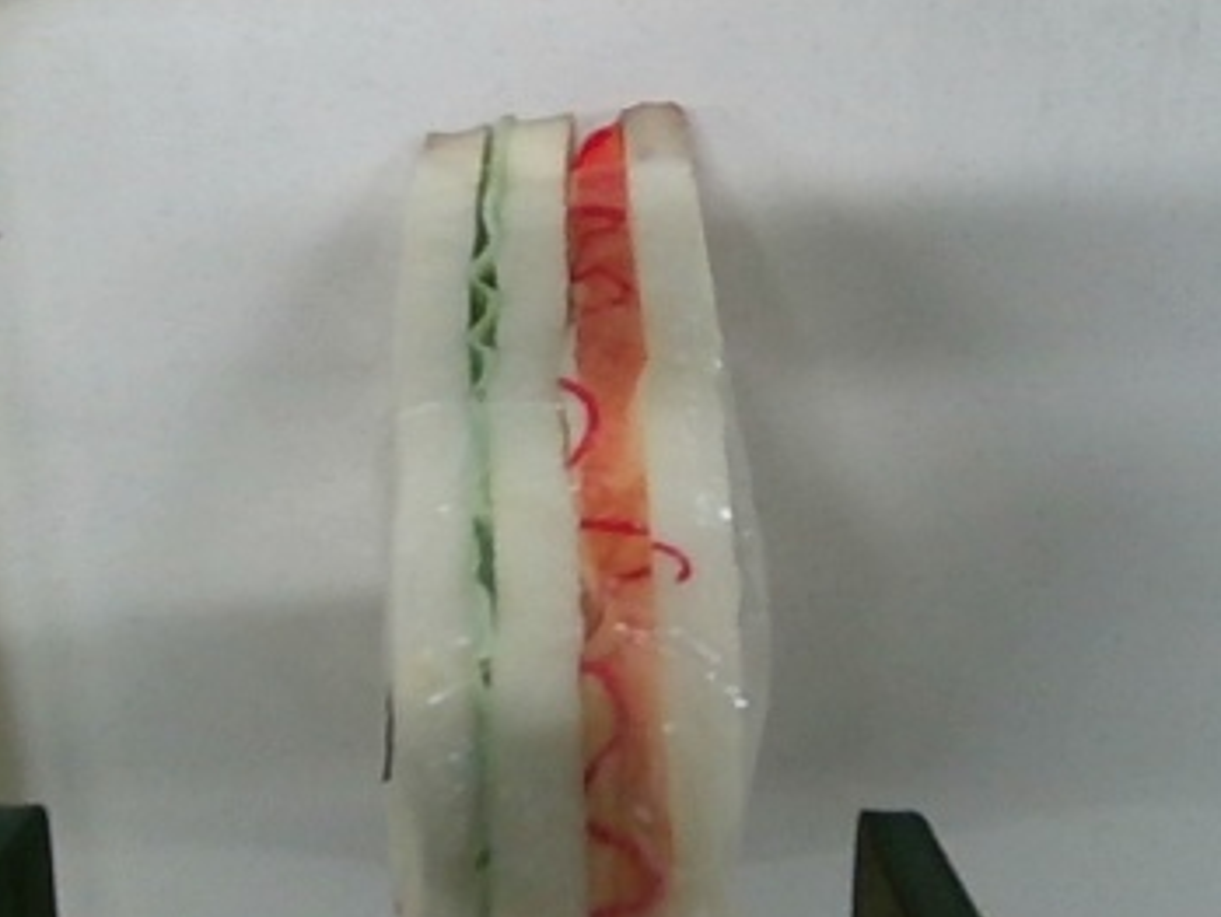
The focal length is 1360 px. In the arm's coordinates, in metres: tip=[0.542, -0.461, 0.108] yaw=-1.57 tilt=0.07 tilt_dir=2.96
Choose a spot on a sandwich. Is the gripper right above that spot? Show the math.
Sandwich: at (579, 582)
Spot straight below the gripper: (468, 805)
Error right in the picture ≈ 0.014 m
Error up in the picture ≈ 0.025 m
Picture right, in the arm's axes = (cos(yaw), sin(yaw)) = (cos(-1.57), sin(-1.57)) = (0.001, -1.000)
Picture up, in the arm's axes = (-sin(yaw), cos(yaw)) = (1.000, 0.001)
Move = error right * picture right + error up * picture up = 0.014 * (0.001, -1.000) + 0.025 * (1.000, 0.001) = (0.025, -0.014) m
Goal = tip + move = (0.542, -0.461) + (0.025, -0.014) = (0.567, -0.475) m
Distance to move = sqrt(0.025^2 + (-0.014)^2) = 0.029 m
Lined up (within 0.02 m)? 0.029 >= 0.02, so no
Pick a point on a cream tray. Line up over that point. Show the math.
Cream tray: at (1184, 414)
Spot straight below the gripper: (468, 805)
Error right in the picture ≈ 0.129 m
Error up in the picture ≈ 0.024 m
Picture right, in the arm's axes = (cos(yaw), sin(yaw)) = (cos(-1.57), sin(-1.57)) = (0.001, -1.000)
Picture up, in the arm's axes = (-sin(yaw), cos(yaw)) = (1.000, 0.001)
Move = error right * picture right + error up * picture up = 0.129 * (0.001, -1.000) + 0.024 * (1.000, 0.001) = (0.024, -0.129) m
Goal = tip + move = (0.542, -0.461) + (0.024, -0.129) = (0.566, -0.590) m
Distance to move = sqrt(0.024^2 + (-0.129)^2) = 0.131 m
Lined up already (within 0.02 m)? 0.131 >= 0.02, so no
